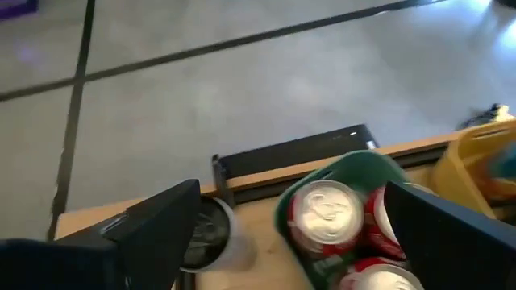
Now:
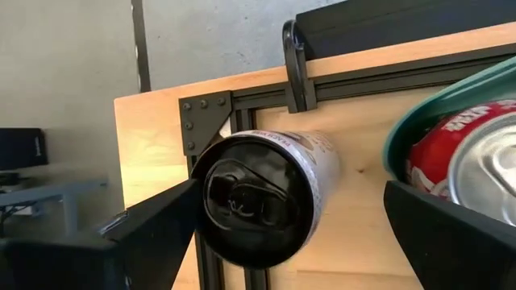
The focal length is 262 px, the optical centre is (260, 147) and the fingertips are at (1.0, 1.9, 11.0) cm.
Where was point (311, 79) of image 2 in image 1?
[231, 189]
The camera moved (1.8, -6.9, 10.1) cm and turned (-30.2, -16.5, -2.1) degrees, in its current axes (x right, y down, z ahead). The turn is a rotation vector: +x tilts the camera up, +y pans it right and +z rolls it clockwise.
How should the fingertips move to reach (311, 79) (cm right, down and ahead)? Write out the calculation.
Same point in image 1: (231, 189)
Lens distortion: small
With the camera's turn undone = (231, 189) rotated by (30.2, 16.5, 2.1) degrees = (311, 45)
Disparity in y = 45 - 79 = -34 px
Pixels from centre = 45 - 147 = -102 px
Depth = (focal length × move down - pixels from centre × move ahead) / disparity = (262 × (-6.9) - (-102) × 10.1) / (-34) = (-1807.8 - (-1030.2)) / (-34) = -777.6 / (-34) = 22.9 cm
Right of the camera = (x - centre x) × depth / focal length = (311 - 260) × 22.9 / 262 = 4.5 cm
Down from the camera = (y - centre y) × depth / focal length = (79 - 147) × 22.9 / 262 = -5.9 cm
From the fingertips = (right, down, depth) - fingertips = (4.5, -5.9, 22.9) - (1.0, 1.9, 11.0) = (3.5, -7.8, 11.9) cm
Would closing now pinch that exact spot? no
